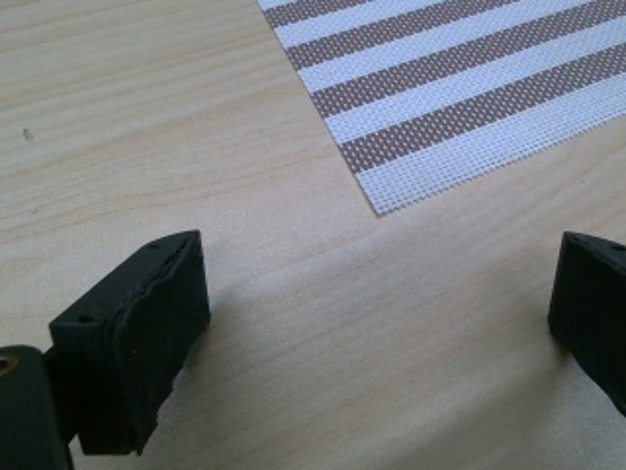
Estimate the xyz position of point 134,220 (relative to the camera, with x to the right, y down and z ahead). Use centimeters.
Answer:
(-4.8, -0.4, 11.9)

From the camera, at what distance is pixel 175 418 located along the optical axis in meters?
0.10

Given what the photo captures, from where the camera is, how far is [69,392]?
0.217 feet

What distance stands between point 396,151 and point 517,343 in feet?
0.20

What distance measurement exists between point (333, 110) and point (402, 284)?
0.06 metres

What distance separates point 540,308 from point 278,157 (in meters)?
0.08

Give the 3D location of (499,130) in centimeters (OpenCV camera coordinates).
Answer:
(5.7, -3.2, 12.4)

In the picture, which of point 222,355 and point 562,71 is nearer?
point 222,355

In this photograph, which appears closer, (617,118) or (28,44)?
(617,118)

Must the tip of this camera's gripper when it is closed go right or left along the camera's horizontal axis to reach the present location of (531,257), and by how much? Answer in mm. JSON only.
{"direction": "right", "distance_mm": 39}

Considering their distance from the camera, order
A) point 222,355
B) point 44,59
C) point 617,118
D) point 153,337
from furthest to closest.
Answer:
point 44,59, point 617,118, point 222,355, point 153,337

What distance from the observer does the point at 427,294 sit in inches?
4.07

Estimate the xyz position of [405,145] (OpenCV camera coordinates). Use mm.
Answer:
(28, -26, 124)

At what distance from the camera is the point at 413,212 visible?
114 mm

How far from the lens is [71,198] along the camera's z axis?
0.403 ft

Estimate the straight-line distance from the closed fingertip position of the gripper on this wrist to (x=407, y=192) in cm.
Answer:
2.1

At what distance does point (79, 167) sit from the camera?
0.419 feet

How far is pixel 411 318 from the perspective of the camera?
101mm

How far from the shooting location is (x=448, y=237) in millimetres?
110

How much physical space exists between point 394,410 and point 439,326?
0.02 meters

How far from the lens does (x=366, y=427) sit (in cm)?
9.1

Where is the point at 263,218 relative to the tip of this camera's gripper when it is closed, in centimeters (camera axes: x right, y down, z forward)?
(-3.1, -1.2, 0.4)

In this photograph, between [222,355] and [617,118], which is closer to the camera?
[222,355]

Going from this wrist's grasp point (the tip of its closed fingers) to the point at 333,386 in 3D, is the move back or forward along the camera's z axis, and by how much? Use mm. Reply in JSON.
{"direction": "back", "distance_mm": 17}

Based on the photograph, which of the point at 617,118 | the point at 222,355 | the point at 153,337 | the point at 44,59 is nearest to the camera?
the point at 153,337

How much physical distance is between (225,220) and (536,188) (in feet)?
0.28
